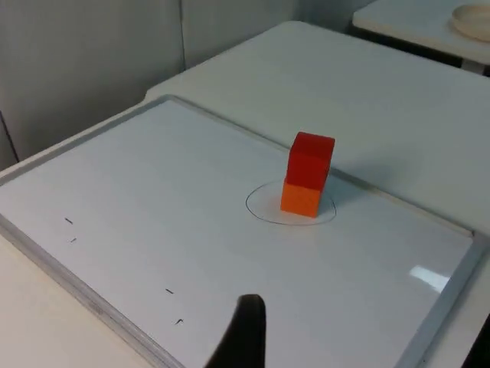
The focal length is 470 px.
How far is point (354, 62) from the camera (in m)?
1.007
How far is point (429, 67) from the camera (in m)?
0.987
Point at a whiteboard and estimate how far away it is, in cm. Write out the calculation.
Pixel: (138, 218)
Opposite edges: (28, 167), (424, 350)
Apparent span = sqrt((424 - 28)**2 + (350 - 167)**2) = 436 px
Real span ~ 59.0 cm
Depth = focal length * real span / apparent span = 470 * 59.0 / 436 = 63.6 cm
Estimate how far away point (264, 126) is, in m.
0.816
